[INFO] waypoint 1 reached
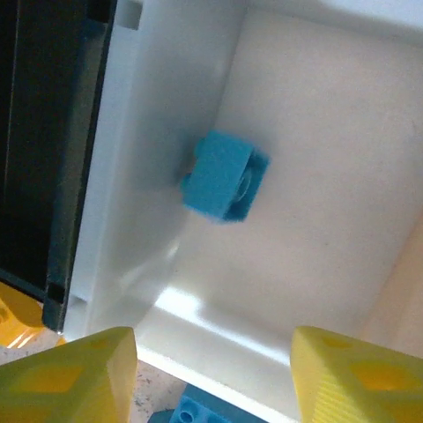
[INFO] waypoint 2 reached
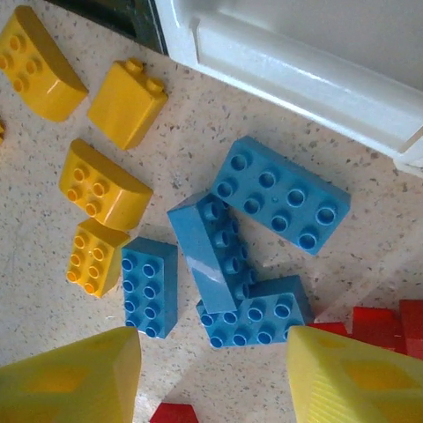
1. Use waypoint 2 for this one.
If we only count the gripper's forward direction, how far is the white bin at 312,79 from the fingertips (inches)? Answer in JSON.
{"value_in": 2.6}
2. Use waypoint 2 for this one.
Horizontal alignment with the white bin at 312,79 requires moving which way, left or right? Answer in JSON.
{"value": "right"}
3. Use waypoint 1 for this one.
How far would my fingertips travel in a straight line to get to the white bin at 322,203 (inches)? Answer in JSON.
{"value_in": 3.5}
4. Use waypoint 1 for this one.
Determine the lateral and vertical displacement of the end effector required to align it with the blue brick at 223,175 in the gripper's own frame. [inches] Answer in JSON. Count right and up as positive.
{"right_in": 0.2, "up_in": 1.1}
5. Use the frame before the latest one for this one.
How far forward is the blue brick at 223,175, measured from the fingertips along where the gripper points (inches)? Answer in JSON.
{"value_in": 2.3}
